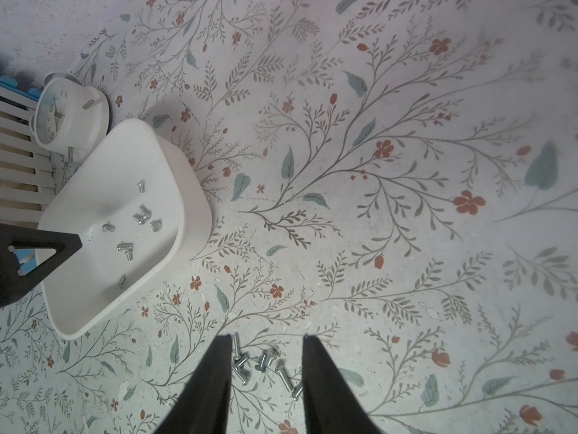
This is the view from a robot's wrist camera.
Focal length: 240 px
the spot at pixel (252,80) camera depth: 276 mm
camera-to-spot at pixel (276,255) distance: 256 mm
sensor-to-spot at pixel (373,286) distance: 225 mm
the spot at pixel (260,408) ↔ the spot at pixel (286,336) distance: 77 mm
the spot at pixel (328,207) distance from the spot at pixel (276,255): 71 mm
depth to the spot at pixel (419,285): 214 mm
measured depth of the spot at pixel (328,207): 241 mm
